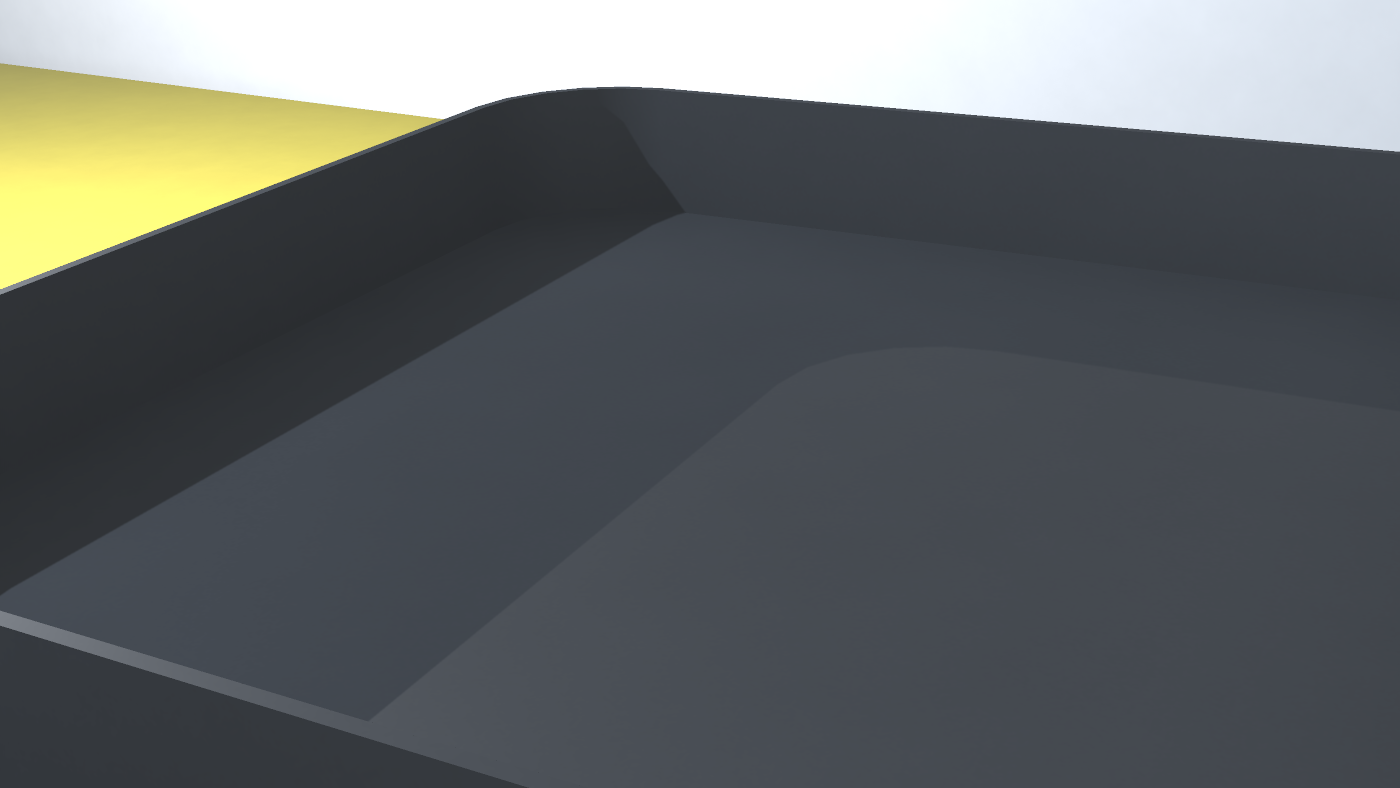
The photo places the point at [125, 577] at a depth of 230 mm.
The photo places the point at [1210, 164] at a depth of 321 mm.
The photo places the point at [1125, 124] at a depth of 2377 mm.
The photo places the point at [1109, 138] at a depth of 328 mm.
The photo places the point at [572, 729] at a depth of 193 mm.
